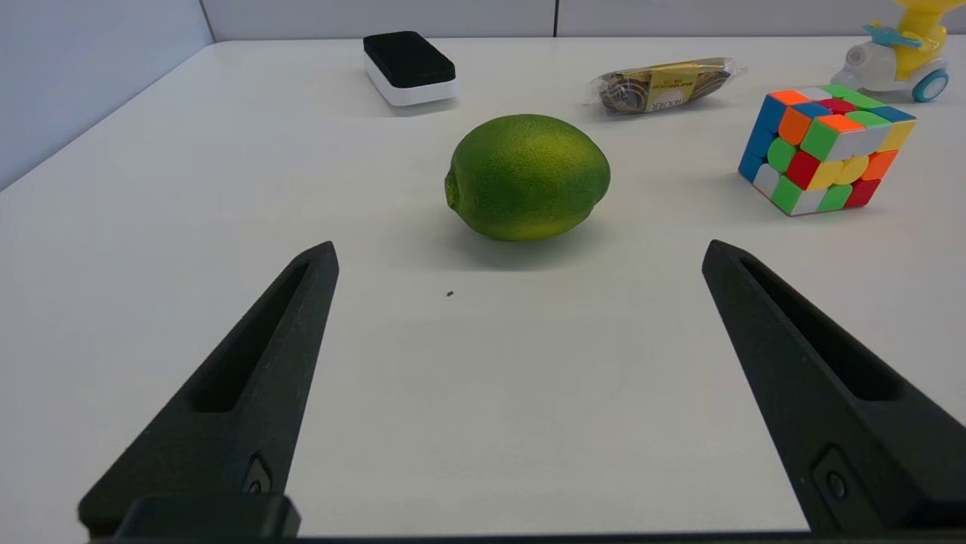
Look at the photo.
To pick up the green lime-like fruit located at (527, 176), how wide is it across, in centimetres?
Best guess: 8.6 centimetres.
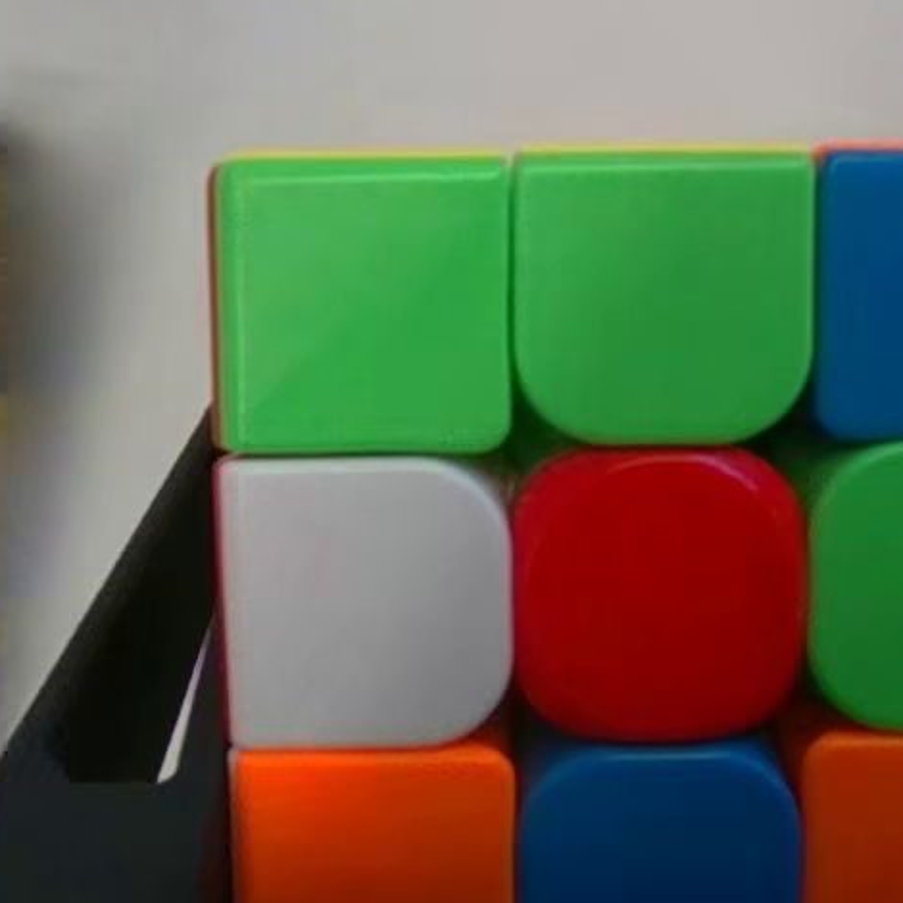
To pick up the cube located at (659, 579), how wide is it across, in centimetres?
Best guess: 1.9 centimetres.
